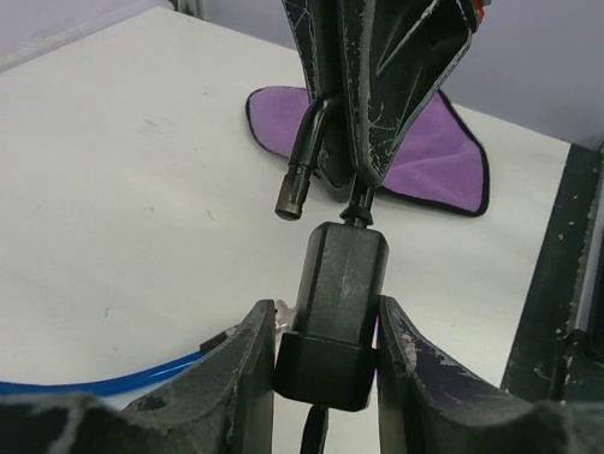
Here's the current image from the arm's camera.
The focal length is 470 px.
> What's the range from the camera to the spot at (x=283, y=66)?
0.704 metres
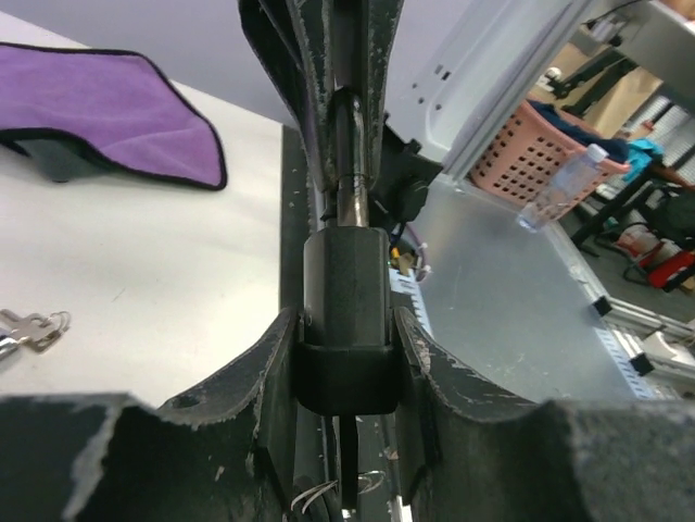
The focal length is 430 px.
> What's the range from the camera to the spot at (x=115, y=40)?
0.601 metres
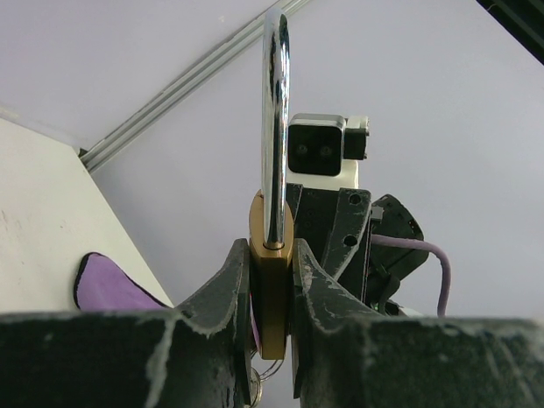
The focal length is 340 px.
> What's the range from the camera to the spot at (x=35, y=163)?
0.600 metres
